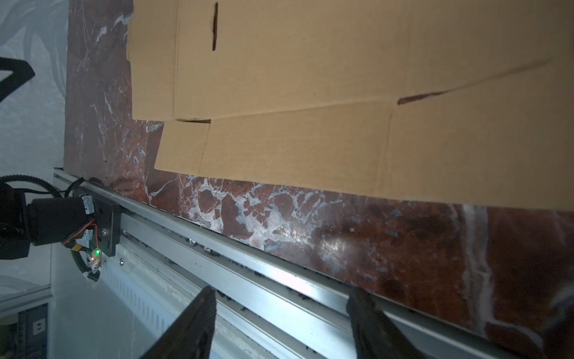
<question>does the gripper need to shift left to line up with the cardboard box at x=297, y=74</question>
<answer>No</answer>
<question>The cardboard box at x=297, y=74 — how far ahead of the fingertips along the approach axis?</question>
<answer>About 0.087 m along the axis.</answer>
